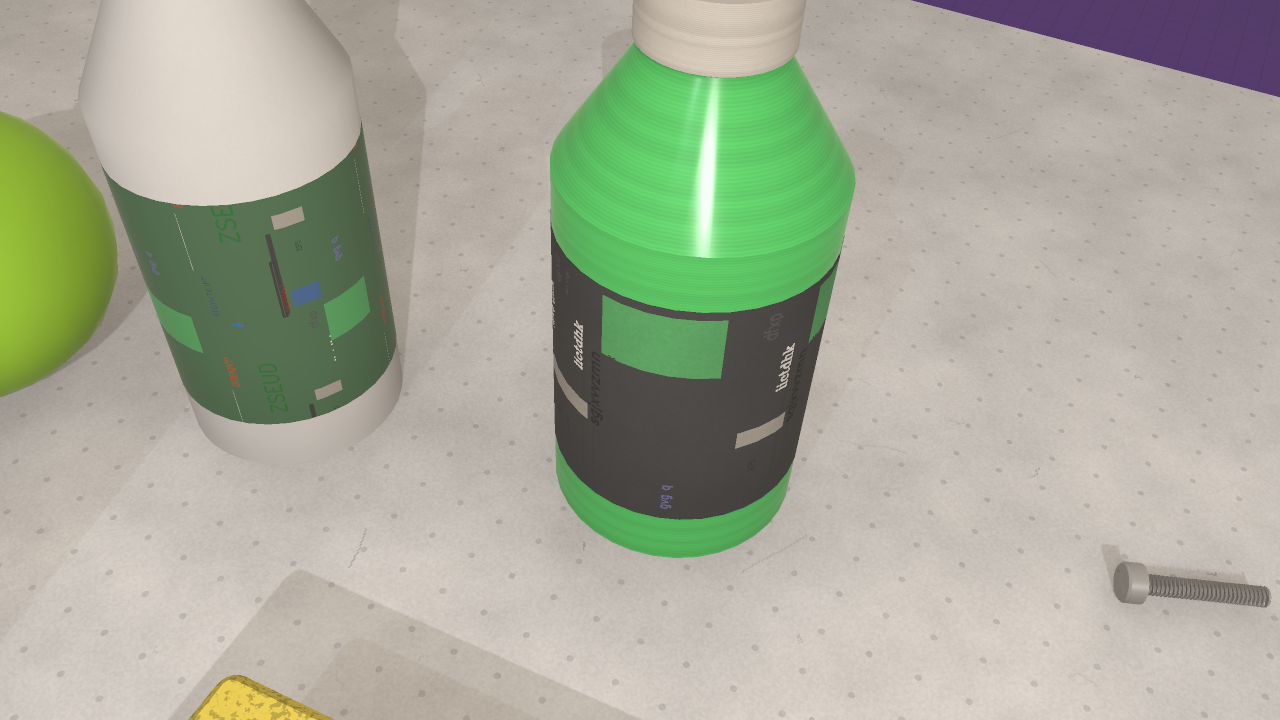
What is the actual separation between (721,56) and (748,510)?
110mm

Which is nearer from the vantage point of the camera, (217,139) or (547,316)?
(217,139)

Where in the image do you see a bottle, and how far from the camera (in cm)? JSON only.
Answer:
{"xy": [692, 275], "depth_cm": 18.7}

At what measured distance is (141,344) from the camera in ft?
0.953

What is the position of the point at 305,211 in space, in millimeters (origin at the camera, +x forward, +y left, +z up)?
(217, 70, 31)

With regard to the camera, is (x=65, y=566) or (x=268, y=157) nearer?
(x=268, y=157)

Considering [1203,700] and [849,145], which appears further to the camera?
[849,145]

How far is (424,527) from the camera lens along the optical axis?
250 mm

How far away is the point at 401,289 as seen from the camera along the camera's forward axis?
1.024ft

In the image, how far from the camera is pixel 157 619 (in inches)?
9.04

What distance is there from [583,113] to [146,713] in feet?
0.494

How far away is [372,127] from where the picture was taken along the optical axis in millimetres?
375

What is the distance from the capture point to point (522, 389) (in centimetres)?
28.5

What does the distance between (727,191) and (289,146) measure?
89mm

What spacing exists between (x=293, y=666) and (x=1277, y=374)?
0.277m

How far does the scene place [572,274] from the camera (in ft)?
0.668

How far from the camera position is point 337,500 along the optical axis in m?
0.255

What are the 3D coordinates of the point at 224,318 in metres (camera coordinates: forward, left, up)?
(0.228, 0.091, 0.009)
